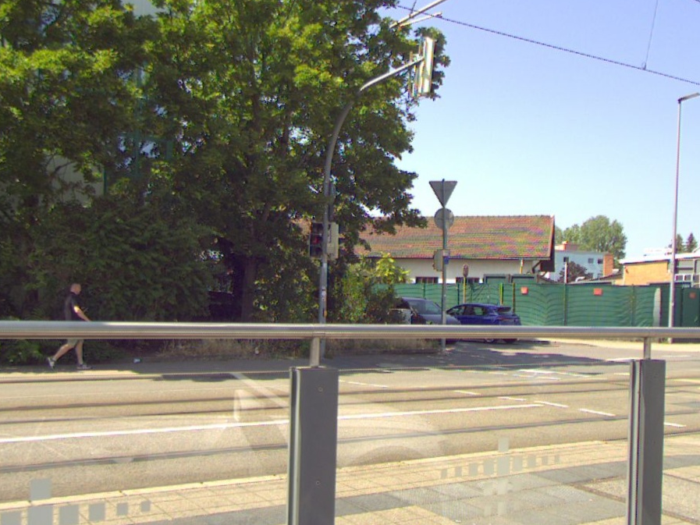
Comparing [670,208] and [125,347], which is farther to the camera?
[670,208]

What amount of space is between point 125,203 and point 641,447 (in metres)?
12.6

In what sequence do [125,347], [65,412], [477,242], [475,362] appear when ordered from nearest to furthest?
[65,412], [125,347], [475,362], [477,242]

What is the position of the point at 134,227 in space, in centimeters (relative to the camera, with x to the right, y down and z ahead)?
(-463, -72, 1620)

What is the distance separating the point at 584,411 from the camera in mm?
9467

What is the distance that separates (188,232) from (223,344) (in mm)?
2973

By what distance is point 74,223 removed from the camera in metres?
15.7

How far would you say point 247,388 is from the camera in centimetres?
1033

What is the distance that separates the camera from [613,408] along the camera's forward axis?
3023 mm

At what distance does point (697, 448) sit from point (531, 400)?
3854 mm

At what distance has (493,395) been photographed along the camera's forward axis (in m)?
10.2

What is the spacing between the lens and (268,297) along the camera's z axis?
19905 millimetres

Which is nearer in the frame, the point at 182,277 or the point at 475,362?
the point at 182,277

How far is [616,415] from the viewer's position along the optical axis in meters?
2.95

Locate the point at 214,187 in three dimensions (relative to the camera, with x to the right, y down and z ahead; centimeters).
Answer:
(-309, -163, 1737)

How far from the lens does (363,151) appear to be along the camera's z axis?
861 inches

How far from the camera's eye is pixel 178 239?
54.3ft

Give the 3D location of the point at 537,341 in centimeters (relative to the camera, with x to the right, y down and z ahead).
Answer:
(634, 261, 2687)

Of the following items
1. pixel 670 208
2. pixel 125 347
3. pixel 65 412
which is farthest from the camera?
pixel 670 208

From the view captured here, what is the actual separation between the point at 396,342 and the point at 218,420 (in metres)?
13.5

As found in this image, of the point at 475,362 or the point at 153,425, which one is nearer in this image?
the point at 153,425

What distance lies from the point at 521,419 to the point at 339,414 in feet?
6.44

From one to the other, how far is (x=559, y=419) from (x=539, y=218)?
46386 mm
